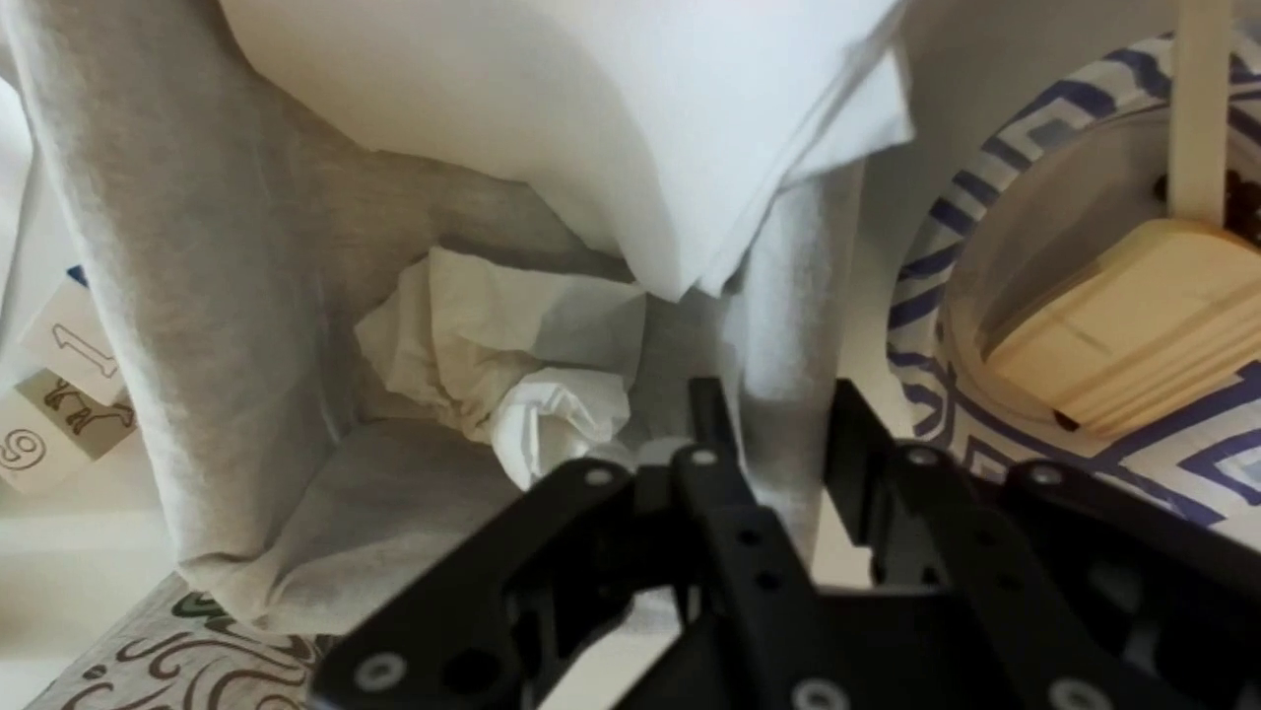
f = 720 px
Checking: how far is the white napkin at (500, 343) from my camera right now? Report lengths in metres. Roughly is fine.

Approximately 0.20m

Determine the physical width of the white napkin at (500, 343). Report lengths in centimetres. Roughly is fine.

Approximately 5cm

